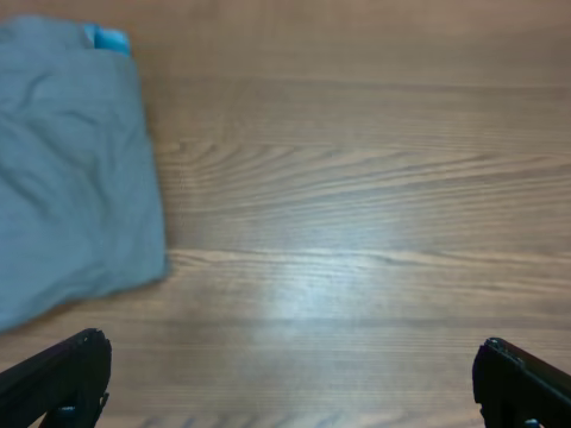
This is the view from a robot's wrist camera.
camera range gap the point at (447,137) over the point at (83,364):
0.377 meters
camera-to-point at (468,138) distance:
0.463 meters
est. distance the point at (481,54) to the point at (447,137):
0.135 meters
